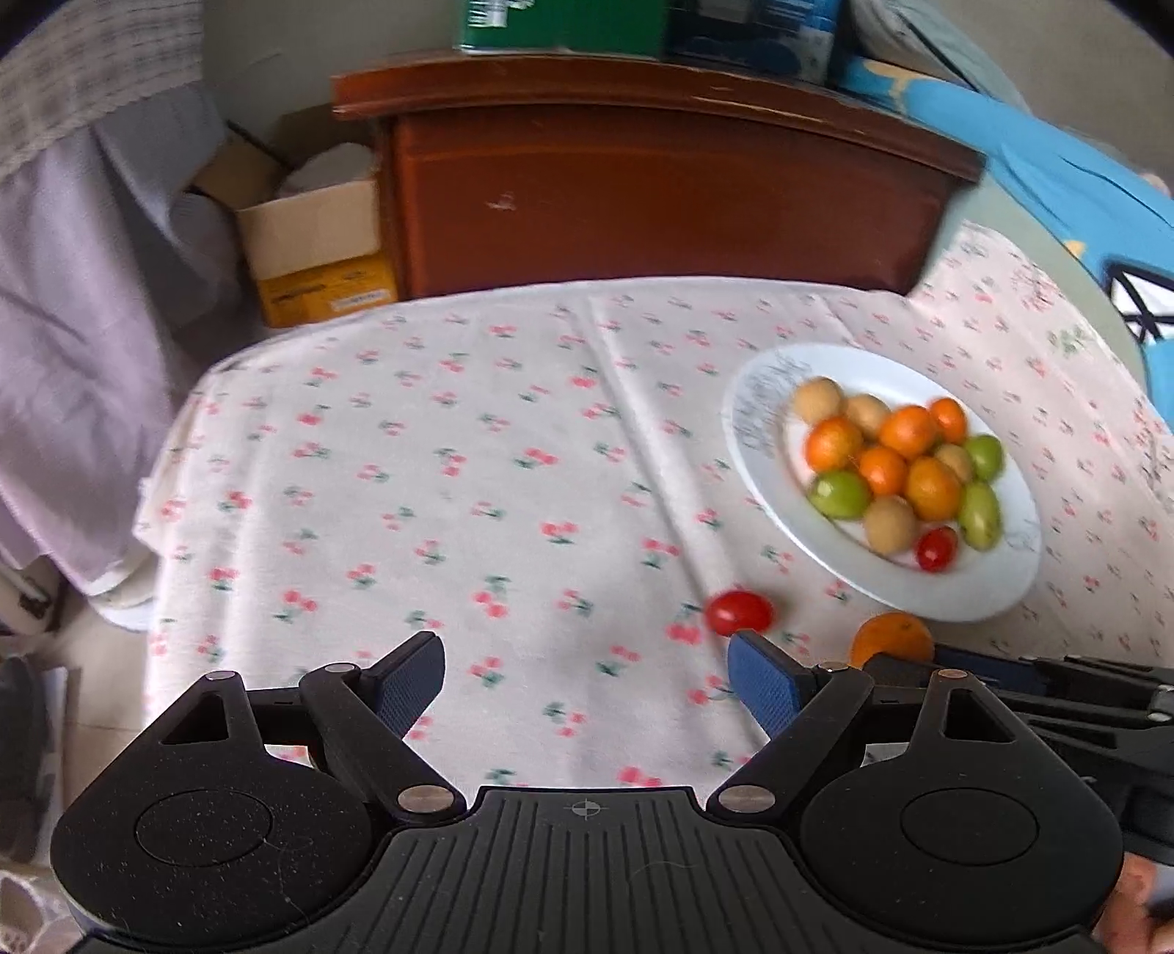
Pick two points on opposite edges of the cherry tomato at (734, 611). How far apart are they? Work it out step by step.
True span ≈ 2.8 cm
Edges: (704, 615), (774, 608)
Apparent span = √((774 - 704)² + (615 - 608)²) = 70 px
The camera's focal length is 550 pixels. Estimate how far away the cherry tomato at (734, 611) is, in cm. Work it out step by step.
Depth = focal length · true span / apparent span = 550 · 2.8 / 70 = 22.0 cm
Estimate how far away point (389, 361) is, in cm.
30.8
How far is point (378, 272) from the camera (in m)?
0.445
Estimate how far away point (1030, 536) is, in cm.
23.9
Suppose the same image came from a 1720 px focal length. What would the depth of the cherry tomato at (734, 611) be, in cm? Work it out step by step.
Depth = focal length · true span / apparent span = 1720 · 2.8 / 70 = 68.8 cm
